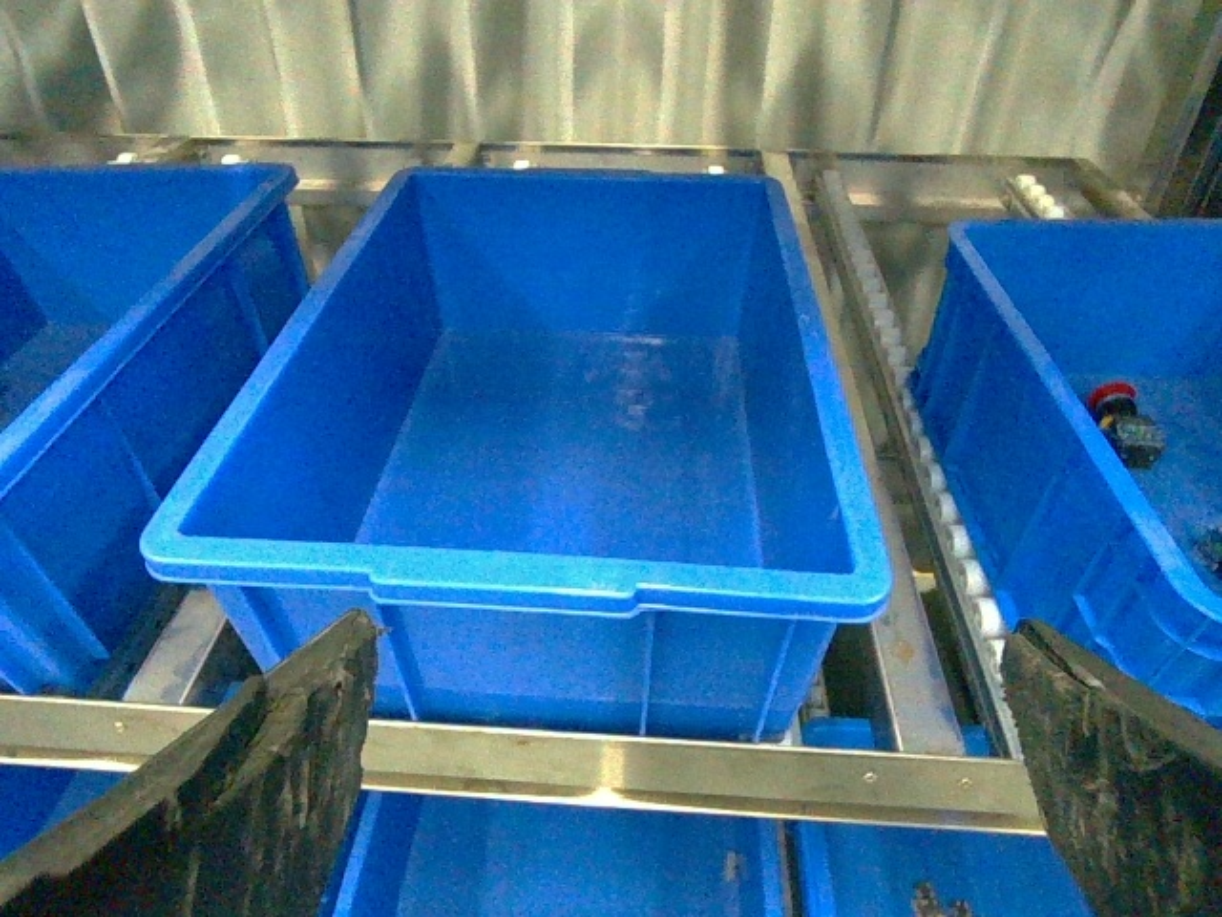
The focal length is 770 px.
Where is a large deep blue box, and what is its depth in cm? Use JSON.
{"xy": [545, 430], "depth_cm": 68.4}
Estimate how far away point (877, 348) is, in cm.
71.1
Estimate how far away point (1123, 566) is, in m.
0.412
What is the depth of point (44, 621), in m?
0.443
